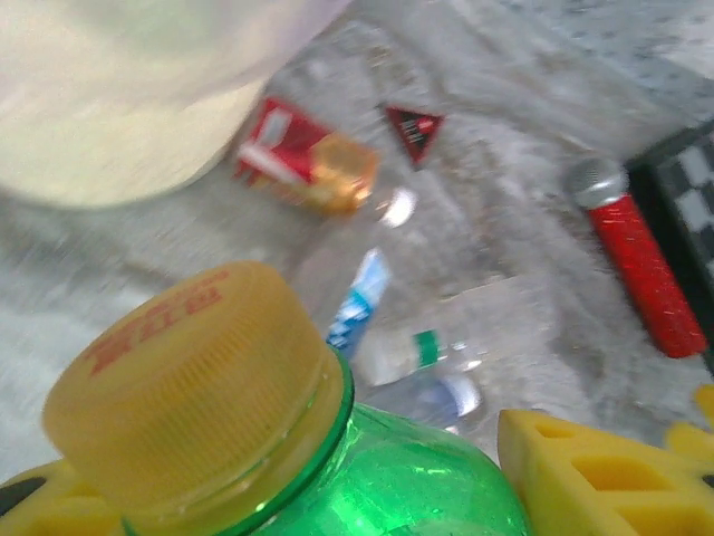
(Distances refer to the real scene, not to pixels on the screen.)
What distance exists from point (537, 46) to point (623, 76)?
0.142 metres

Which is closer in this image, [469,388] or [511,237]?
[469,388]

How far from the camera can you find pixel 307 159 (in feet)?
0.959

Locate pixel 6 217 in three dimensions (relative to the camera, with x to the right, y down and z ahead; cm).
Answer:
(-22.2, -3.2, 26.9)

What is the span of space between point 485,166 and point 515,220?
6.0 cm

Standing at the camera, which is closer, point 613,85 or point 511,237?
point 511,237

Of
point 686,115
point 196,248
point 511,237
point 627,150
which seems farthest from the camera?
point 686,115

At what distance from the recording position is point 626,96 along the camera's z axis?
537 mm

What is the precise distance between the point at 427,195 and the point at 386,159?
5.0 centimetres

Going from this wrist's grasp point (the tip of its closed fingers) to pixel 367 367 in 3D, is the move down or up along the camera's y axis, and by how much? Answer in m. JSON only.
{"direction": "down", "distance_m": 0.035}

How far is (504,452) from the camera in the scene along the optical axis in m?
0.089

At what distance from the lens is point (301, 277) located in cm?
33.3

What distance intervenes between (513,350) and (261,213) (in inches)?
9.69

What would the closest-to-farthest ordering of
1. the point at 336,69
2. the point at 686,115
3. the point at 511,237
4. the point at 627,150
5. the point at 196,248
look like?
1. the point at 196,248
2. the point at 336,69
3. the point at 511,237
4. the point at 627,150
5. the point at 686,115

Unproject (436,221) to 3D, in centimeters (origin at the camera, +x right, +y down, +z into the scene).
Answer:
(6.7, -4.2, 39.4)

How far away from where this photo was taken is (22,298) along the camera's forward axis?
0.871ft

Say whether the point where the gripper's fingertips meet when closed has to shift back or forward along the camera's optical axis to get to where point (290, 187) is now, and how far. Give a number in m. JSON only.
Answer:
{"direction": "forward", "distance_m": 0.207}

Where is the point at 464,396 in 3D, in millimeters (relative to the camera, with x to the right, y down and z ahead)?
(76, 95, 324)

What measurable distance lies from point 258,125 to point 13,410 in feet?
0.739

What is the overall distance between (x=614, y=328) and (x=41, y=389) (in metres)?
0.499

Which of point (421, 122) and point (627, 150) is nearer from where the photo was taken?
point (421, 122)

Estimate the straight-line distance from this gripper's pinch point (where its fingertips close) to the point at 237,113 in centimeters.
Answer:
23.5

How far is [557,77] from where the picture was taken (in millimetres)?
493

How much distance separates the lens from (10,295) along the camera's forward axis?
263mm

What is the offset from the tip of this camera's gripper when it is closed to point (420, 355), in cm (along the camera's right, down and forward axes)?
(3.9, 2.6, 21.7)

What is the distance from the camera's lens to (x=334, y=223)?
0.352 meters

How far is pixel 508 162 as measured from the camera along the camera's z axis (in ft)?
1.443
